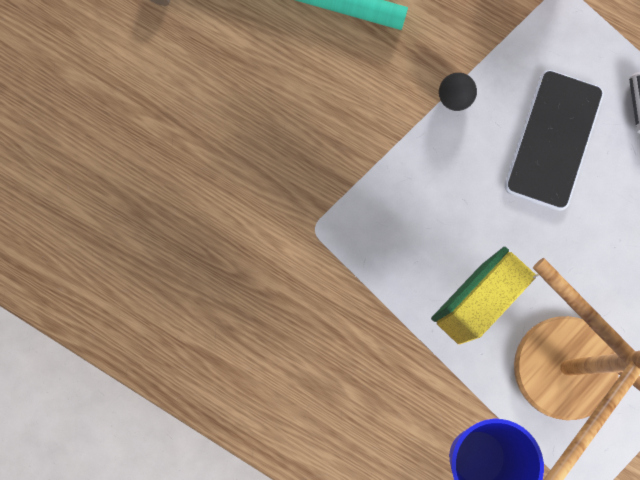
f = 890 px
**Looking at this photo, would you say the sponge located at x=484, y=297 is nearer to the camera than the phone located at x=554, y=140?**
Yep

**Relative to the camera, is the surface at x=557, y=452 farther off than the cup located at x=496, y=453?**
Yep

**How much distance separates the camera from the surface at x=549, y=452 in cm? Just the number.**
88.8

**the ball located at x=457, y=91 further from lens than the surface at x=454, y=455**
Yep

